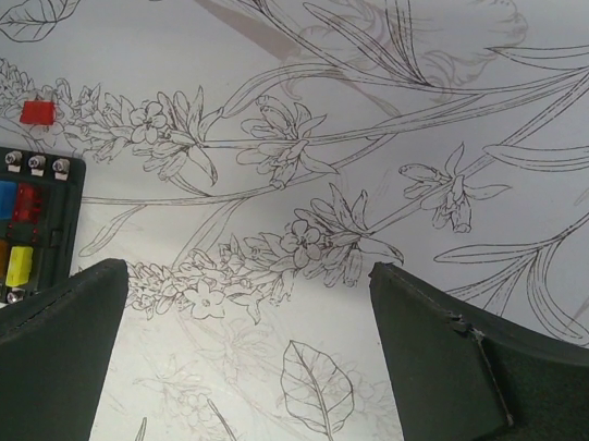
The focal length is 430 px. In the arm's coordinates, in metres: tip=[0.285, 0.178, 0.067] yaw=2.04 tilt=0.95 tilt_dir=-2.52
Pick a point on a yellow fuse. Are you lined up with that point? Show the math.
Yellow fuse: at (20, 258)
Spot straight below the gripper: (269, 264)
Error right in the picture ≈ -0.118 m
Error up in the picture ≈ 0.004 m
Picture right, in the arm's axes = (cos(yaw), sin(yaw)) = (cos(2.04), sin(2.04)) = (-0.452, 0.892)
Picture up, in the arm's axes = (-sin(yaw), cos(yaw)) = (-0.892, -0.452)
Move = error right × picture right + error up × picture up = -0.118 × (-0.452, 0.892) + 0.004 × (-0.892, -0.452) = (0.050, -0.107) m
Goal = tip + move = (0.285, 0.178) + (0.050, -0.107) = (0.335, 0.071) m
Distance to move = √(0.050² + (-0.107)²) = 0.118 m
Lined up (within 0.02 m)? 0.118 ≥ 0.02, so no
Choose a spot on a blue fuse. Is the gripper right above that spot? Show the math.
Blue fuse: at (3, 195)
Spot straight below the gripper: (269, 264)
Error right in the picture ≈ -0.127 m
Error up in the picture ≈ 0.034 m
Picture right, in the arm's axes = (cos(yaw), sin(yaw)) = (cos(2.04), sin(2.04)) = (-0.452, 0.892)
Picture up, in the arm's axes = (-sin(yaw), cos(yaw)) = (-0.892, -0.452)
Move = error right × picture right + error up × picture up = -0.127 × (-0.452, 0.892) + 0.034 × (-0.892, -0.452) = (0.027, -0.129) m
Goal = tip + move = (0.285, 0.178) + (0.027, -0.129) = (0.312, 0.049) m
Distance to move = √(0.027² + (-0.129)²) = 0.132 m
Lined up (within 0.02 m)? 0.132 ≥ 0.02, so no
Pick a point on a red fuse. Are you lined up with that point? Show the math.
Red fuse: at (27, 204)
Spot straight below the gripper: (269, 264)
Error right in the picture ≈ -0.118 m
Error up in the picture ≈ 0.030 m
Picture right, in the arm's axes = (cos(yaw), sin(yaw)) = (cos(2.04), sin(2.04)) = (-0.452, 0.892)
Picture up, in the arm's axes = (-sin(yaw), cos(yaw)) = (-0.892, -0.452)
Move = error right × picture right + error up × picture up = -0.118 × (-0.452, 0.892) + 0.030 × (-0.892, -0.452) = (0.027, -0.119) m
Goal = tip + move = (0.285, 0.178) + (0.027, -0.119) = (0.312, 0.059) m
Distance to move = √(0.027² + (-0.119)²) = 0.122 m
Lined up (within 0.02 m)? 0.122 ≥ 0.02, so no
